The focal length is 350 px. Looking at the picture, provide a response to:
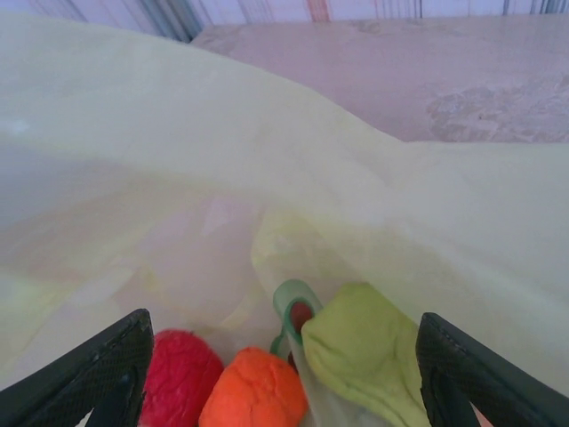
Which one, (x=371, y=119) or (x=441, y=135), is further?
(x=371, y=119)

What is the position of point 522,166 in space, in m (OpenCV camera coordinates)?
(0.182, -0.034, 0.263)

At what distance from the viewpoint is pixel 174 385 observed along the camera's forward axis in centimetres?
19.7

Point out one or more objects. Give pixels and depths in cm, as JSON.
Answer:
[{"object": "green fruit", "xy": [369, 356], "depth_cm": 18.0}, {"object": "red fruit", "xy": [182, 374], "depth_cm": 20.0}, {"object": "orange fruit", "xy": [253, 396], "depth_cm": 18.3}]

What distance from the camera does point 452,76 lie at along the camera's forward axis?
34.3cm

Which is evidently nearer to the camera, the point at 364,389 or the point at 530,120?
the point at 364,389

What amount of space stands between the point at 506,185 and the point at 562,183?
34mm

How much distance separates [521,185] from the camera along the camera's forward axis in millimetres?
256

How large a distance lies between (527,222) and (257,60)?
15.64 inches

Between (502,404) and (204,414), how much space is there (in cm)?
16.7

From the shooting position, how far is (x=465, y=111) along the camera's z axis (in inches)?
12.33

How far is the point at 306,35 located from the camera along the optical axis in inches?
19.16

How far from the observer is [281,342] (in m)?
0.234

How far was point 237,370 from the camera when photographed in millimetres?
195

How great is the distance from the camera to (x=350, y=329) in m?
0.187

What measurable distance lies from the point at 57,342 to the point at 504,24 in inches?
21.59

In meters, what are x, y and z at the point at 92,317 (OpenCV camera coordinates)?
(-0.183, 0.102, 0.335)

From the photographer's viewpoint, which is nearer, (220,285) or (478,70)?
(220,285)
